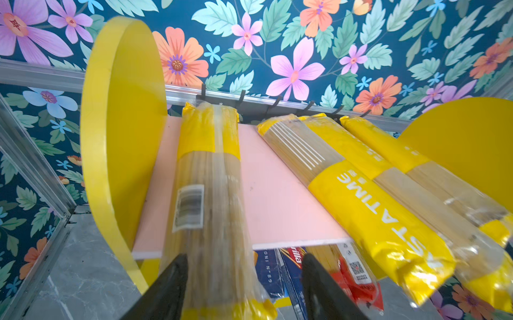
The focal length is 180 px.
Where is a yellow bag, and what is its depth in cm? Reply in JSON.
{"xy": [403, 246], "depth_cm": 16.9}
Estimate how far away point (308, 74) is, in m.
0.41
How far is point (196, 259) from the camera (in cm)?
12.5
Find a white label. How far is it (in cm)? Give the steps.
Pixel: (187, 209)
Endpoints: (187, 228), (189, 185)
Size in pixels = √((189 − 187)² + (228 − 185)²) = 43 px
True size ≈ 3.8 cm
Depth = focal length × true size / size in pixels = 180 × 3.8 / 43 = 15.9 cm
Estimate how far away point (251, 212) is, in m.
0.20
